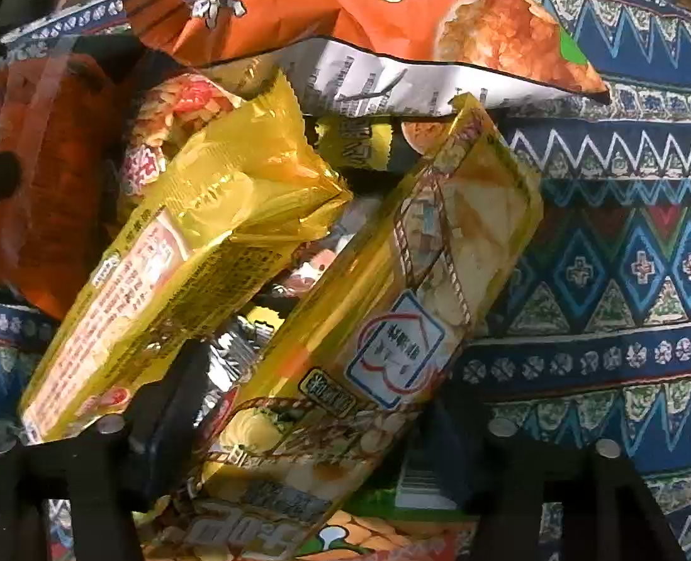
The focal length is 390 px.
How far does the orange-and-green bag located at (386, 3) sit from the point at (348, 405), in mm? 106 mm
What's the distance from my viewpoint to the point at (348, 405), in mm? 82 mm
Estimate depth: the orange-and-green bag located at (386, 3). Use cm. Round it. 9 cm
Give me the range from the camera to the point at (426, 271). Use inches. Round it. 3 in
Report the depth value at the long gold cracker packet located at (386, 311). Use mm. 84 mm
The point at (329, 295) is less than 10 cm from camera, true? yes
